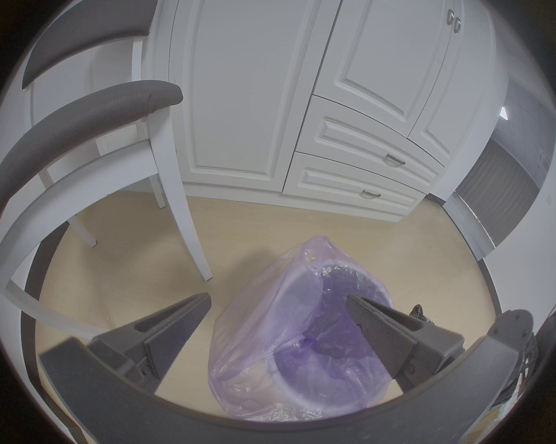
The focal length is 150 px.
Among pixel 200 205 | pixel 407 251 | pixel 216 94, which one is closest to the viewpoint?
pixel 216 94

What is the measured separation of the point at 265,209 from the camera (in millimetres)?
637

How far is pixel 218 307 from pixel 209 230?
0.267 metres

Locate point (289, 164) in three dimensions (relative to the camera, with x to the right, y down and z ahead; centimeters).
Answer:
(3.9, -20.3, 49.7)

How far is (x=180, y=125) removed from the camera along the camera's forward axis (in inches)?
14.13

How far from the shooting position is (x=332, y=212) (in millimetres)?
712

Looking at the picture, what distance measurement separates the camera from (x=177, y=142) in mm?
400

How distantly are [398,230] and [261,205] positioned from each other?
2.692ft

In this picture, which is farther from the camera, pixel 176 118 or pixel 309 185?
pixel 309 185

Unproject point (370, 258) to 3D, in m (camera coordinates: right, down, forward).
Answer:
(0.403, 0.154, 0.577)

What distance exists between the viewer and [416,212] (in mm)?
1016

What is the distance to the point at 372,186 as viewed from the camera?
57.5 cm

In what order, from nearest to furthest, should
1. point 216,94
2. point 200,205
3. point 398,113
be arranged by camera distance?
point 216,94, point 398,113, point 200,205

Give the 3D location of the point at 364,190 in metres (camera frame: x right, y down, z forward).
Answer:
(0.377, -0.143, 0.592)

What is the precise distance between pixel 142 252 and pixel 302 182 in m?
0.617

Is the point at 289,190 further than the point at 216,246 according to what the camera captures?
Yes

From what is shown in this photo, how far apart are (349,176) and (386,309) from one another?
57.2 centimetres

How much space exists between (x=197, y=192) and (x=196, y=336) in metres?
0.517

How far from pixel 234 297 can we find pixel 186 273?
0.525ft

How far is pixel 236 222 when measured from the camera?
22.01 inches

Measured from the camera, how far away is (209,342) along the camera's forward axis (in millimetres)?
288

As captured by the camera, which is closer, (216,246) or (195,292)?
(195,292)

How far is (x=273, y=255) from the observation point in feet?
1.638
